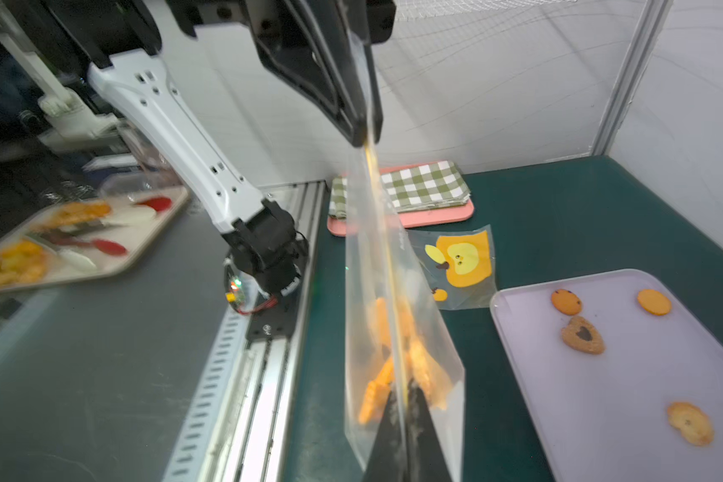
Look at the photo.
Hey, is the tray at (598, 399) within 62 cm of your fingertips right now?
yes
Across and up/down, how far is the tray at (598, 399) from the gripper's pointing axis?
right: 23.9 cm; down: 22.8 cm
